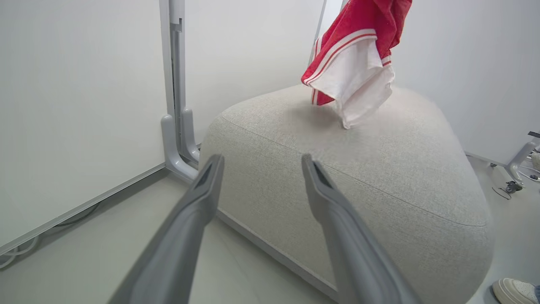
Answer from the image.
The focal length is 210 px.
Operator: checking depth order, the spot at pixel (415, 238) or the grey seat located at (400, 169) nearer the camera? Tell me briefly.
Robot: The spot at pixel (415, 238), it seems.
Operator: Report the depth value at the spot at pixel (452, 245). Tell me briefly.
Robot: Maybe 10.2 inches.
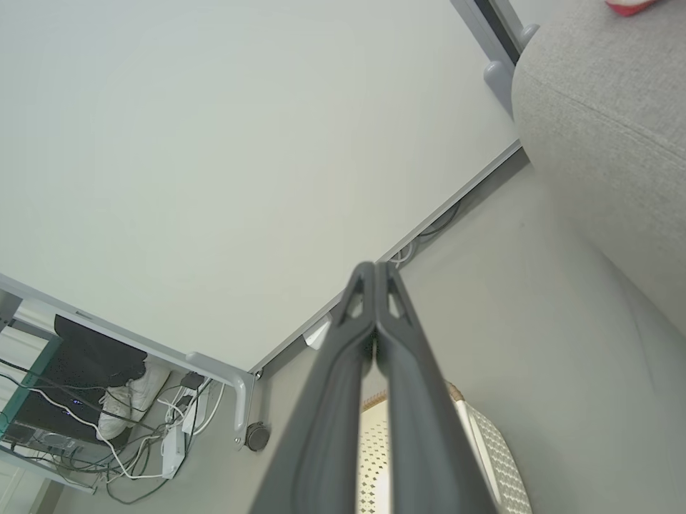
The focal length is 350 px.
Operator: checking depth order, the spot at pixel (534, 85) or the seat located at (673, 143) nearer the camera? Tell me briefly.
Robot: The seat located at (673, 143), it seems.
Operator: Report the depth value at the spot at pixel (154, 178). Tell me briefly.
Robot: Maybe 25.6 inches.
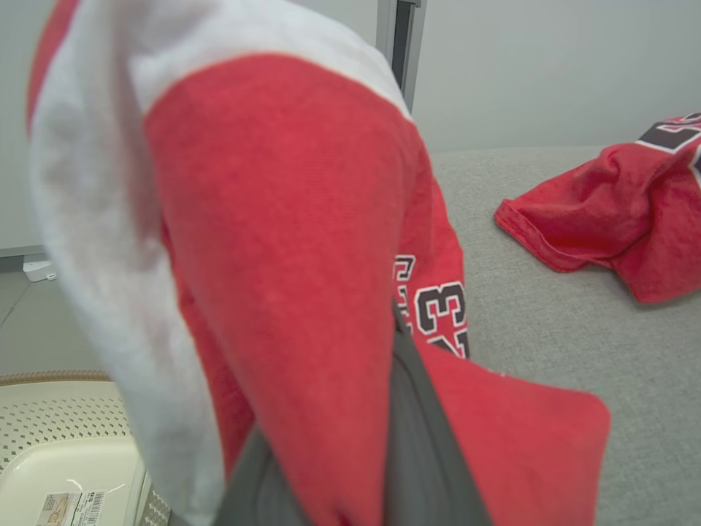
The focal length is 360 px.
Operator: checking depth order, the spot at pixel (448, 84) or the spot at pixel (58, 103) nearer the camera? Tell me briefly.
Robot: The spot at pixel (58, 103), it seems.
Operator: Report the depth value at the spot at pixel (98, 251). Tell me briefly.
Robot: Maybe 2.5 inches.
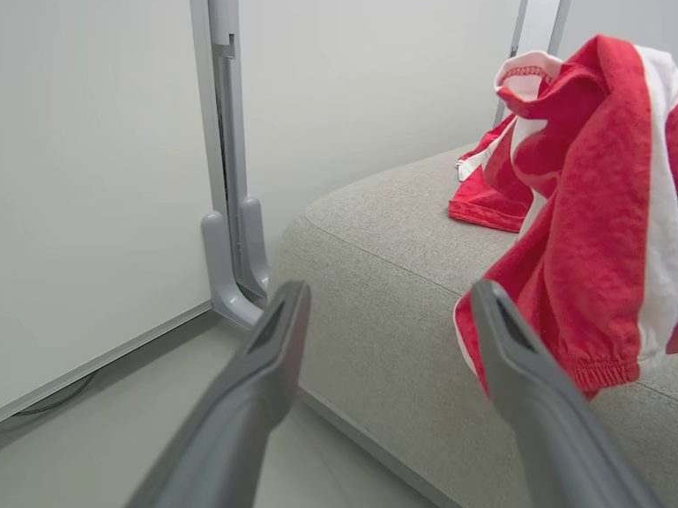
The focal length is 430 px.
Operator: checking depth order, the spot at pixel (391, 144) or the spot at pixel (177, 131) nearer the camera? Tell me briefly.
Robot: The spot at pixel (177, 131), it seems.
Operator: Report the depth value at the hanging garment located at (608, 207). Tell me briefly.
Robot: Maybe 6.1 inches.
